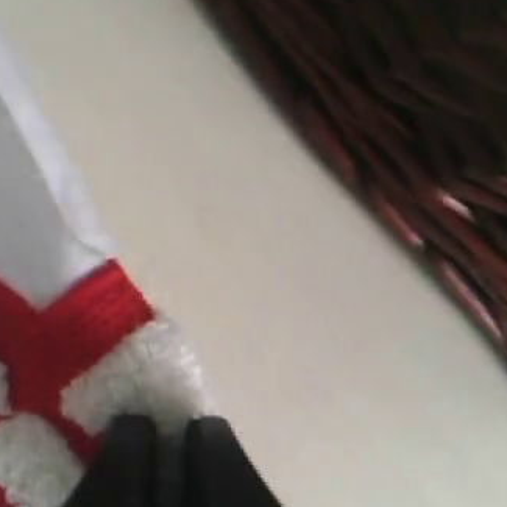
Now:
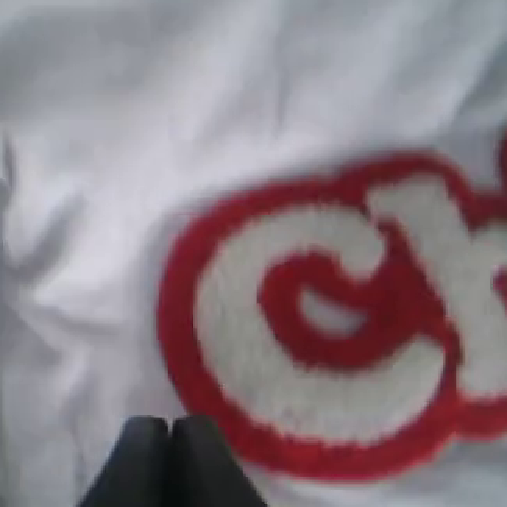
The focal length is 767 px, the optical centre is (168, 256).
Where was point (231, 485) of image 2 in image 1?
on the gripper
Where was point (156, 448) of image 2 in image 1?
on the gripper
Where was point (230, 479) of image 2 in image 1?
on the gripper
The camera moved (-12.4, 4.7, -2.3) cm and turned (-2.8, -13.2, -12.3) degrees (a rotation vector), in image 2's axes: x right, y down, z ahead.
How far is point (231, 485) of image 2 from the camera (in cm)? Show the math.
Match in image 1: it moves with the camera, so can't triangulate
Depth by eye: about 9.3 cm
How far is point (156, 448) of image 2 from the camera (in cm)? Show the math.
Match in image 1: it moves with the camera, so can't triangulate
Depth by eye: about 10.3 cm
